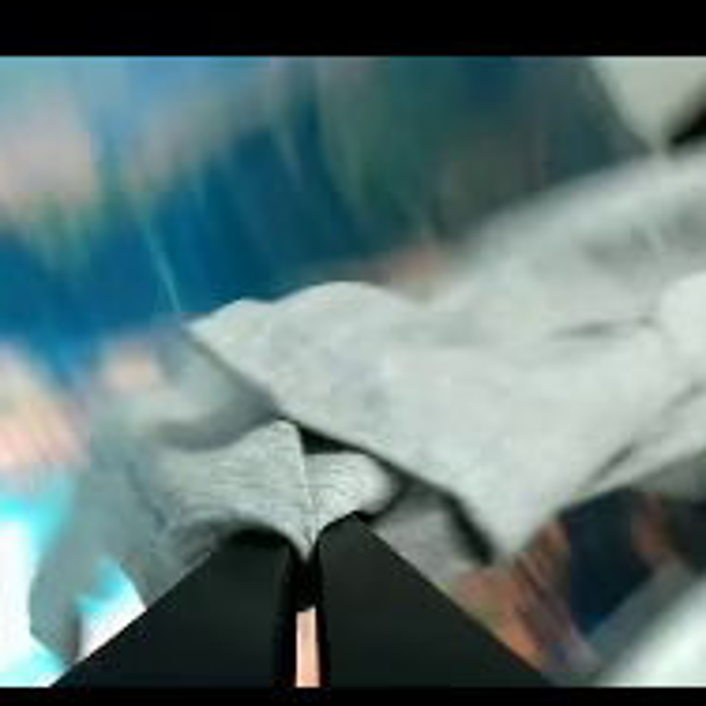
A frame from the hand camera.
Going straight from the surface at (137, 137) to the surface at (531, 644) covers 19.8 in.
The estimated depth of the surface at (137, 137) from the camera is 27.1 in.
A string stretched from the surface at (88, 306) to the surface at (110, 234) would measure 2.4 in.
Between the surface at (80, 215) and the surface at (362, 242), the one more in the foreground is the surface at (80, 215).
